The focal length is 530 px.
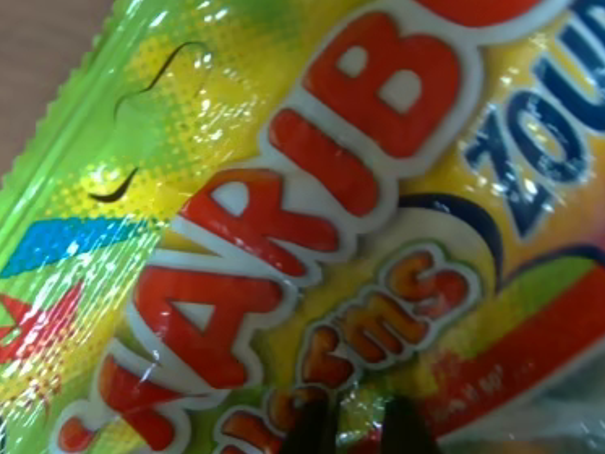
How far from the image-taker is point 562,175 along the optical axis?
0.077 m

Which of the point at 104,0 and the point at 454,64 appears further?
the point at 104,0

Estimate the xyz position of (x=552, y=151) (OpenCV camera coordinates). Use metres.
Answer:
(0.038, -0.011, 0.077)

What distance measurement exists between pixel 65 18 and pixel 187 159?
37 mm

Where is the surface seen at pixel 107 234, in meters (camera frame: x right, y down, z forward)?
(-0.033, 0.001, 0.092)

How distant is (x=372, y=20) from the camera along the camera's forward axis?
8.1cm

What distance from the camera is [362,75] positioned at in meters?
0.082

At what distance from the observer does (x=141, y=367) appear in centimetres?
9.3

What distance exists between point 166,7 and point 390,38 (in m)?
0.039

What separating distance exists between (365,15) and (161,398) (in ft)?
0.237

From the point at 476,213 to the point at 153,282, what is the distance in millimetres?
55

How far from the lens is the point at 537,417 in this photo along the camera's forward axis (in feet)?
0.281

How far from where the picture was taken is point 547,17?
0.076 metres

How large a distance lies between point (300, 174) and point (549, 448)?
0.064m

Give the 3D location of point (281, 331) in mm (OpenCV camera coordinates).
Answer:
(-3, 18, 89)

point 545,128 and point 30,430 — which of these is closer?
point 545,128

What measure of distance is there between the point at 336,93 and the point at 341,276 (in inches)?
1.16

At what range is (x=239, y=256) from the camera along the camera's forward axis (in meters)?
0.089

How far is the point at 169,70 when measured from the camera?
0.091m

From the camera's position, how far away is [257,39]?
0.088 metres
